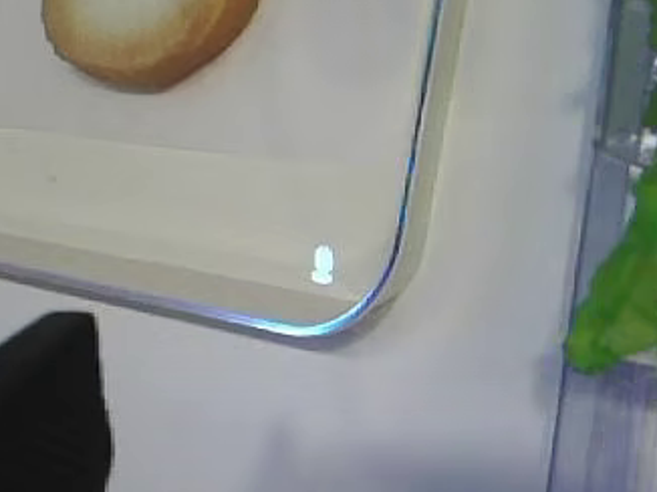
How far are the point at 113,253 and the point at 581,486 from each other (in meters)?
0.181

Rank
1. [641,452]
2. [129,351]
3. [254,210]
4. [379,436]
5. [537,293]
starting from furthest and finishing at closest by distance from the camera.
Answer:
[129,351] → [254,210] → [379,436] → [537,293] → [641,452]

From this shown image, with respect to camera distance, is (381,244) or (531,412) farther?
(381,244)

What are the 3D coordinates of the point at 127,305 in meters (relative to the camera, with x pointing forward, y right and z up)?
(0.344, -0.067, -0.020)

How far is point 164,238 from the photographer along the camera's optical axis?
1.104 feet

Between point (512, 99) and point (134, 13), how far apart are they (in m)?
0.138

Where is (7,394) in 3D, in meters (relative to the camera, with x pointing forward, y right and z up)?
(0.100, -0.031, -0.014)

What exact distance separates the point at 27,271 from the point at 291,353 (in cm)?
9.8

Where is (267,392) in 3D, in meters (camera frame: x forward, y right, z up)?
(0.306, -0.018, -0.044)

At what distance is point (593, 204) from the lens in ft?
0.823

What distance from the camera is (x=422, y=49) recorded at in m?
0.285

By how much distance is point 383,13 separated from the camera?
295mm

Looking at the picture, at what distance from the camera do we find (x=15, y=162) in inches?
15.21

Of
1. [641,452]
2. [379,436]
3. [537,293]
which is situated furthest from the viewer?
[379,436]

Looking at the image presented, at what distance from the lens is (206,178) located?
1.078 feet

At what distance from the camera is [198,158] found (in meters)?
0.332

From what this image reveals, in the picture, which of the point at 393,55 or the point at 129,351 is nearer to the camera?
the point at 393,55

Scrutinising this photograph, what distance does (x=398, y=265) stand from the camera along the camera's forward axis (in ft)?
0.843

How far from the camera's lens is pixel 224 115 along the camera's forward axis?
0.327 m

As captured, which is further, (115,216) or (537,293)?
(115,216)

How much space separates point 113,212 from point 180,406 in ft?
0.241

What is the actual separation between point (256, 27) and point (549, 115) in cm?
11.0

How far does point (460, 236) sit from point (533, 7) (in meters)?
0.068
